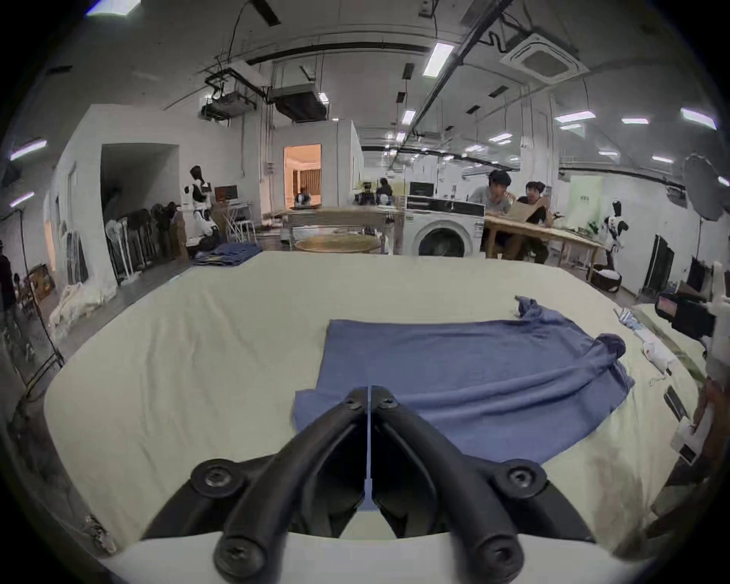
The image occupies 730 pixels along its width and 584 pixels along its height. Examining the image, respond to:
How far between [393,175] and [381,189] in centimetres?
203.8

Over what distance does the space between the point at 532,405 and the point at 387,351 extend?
0.868 feet

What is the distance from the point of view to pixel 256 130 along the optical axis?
4197 mm

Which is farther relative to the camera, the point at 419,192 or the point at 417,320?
the point at 419,192

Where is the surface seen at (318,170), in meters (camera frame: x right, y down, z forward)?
(-1.351, -3.567, 5.574)

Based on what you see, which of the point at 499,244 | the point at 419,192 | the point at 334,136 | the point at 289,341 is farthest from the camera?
the point at 419,192

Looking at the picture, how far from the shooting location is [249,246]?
3.141 ft

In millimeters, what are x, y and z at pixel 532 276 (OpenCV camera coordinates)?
(764, -75, 796)

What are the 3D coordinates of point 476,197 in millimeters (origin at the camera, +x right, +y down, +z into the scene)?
(1153, -982, 1920)

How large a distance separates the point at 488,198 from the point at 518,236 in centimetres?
50.4

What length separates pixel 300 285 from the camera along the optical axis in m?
0.63

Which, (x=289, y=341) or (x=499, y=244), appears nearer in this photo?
(x=289, y=341)

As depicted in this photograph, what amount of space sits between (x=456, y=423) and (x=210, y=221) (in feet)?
12.97

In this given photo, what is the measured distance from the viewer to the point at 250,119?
4025 millimetres

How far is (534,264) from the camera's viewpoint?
986mm

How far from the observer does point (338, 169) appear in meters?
5.43

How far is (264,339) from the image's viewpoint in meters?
0.39

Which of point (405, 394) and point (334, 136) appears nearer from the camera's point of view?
point (405, 394)

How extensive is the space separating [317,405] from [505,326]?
416mm

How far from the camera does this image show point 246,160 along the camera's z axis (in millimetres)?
4531

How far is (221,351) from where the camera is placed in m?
0.34

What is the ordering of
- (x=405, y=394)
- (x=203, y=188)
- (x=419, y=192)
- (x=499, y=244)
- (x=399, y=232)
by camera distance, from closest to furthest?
1. (x=405, y=394)
2. (x=399, y=232)
3. (x=499, y=244)
4. (x=203, y=188)
5. (x=419, y=192)

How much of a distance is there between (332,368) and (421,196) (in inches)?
51.09
